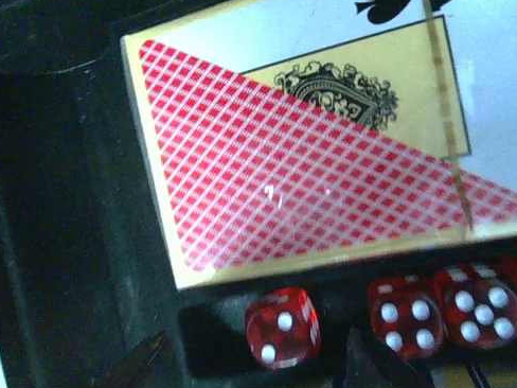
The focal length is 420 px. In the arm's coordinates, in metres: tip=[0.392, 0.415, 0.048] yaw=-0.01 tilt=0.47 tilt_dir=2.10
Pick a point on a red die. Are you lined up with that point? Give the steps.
Red die: pixel (281, 321)
Going straight down, the gripper lands at: (269, 340)
Gap right in the image ~ 0.003 m
Gap up in the image ~ 0.004 m
Image right, in the arm's axes = (cos(yaw), sin(yaw)) = (cos(-0.01), sin(-0.01)) = (1.000, -0.010)
Image up, in the arm's axes = (-sin(yaw), cos(yaw)) = (0.010, 1.000)
Move = gap right * image right + gap up * image up = 0.003 * (1.000, -0.010) + 0.004 * (0.010, 1.000) = (0.003, 0.004) m
New position = tip + move = (0.392, 0.415) + (0.003, 0.004) = (0.395, 0.419) m
Length of the move = sqrt(0.003**2 + 0.004**2) = 0.005 m
Lined up (within 0.02 m)? 0.005 < 0.02, so yes
